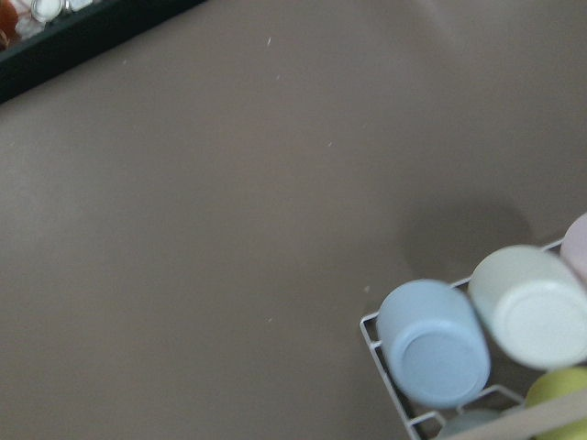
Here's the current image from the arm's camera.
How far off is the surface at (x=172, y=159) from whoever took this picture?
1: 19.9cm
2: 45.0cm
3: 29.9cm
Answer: 2
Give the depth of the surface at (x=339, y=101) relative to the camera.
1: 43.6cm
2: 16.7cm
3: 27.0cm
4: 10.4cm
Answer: 1
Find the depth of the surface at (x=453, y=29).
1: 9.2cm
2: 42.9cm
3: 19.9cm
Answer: 2
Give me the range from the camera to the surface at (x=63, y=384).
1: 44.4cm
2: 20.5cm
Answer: 1
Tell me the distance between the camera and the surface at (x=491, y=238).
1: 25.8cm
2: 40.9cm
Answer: 2
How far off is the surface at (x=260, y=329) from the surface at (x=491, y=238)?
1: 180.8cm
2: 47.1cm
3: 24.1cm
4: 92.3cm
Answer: 3
